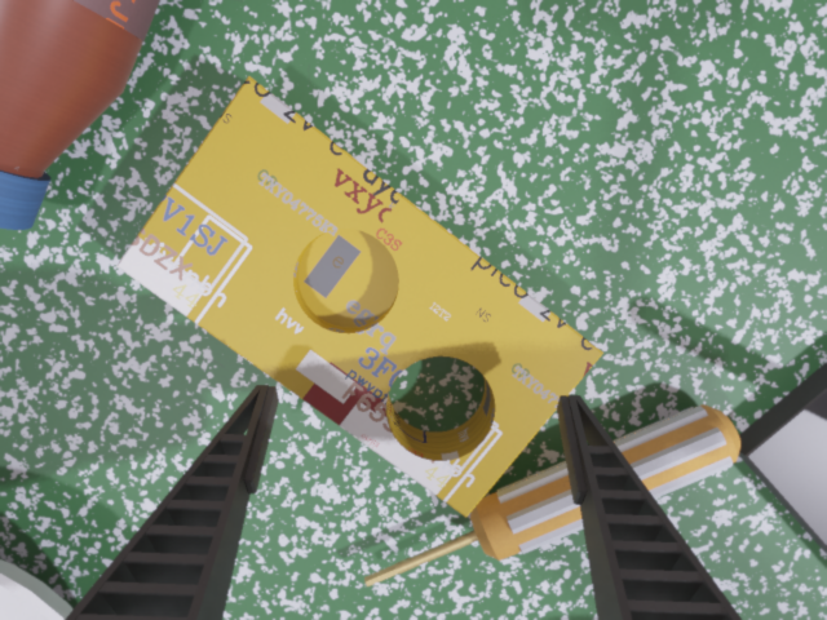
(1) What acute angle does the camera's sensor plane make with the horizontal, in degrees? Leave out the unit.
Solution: 9
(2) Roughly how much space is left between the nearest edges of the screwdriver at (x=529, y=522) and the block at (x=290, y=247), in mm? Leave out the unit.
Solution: 4
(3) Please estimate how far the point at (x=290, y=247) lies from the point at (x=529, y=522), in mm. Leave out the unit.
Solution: 98
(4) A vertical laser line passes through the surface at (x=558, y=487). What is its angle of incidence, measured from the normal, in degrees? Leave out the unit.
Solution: 52
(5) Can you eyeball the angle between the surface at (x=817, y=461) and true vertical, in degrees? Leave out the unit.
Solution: 90
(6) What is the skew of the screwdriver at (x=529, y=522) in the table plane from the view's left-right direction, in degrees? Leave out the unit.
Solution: 24
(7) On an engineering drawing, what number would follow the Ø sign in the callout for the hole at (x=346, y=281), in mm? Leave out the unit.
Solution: 27
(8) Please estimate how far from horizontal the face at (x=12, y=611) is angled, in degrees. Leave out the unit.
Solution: 0
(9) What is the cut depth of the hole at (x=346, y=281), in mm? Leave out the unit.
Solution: 8
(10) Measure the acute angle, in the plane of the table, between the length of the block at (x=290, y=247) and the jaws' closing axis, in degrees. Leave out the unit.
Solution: 36
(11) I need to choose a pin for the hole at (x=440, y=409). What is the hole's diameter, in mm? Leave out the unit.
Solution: 29
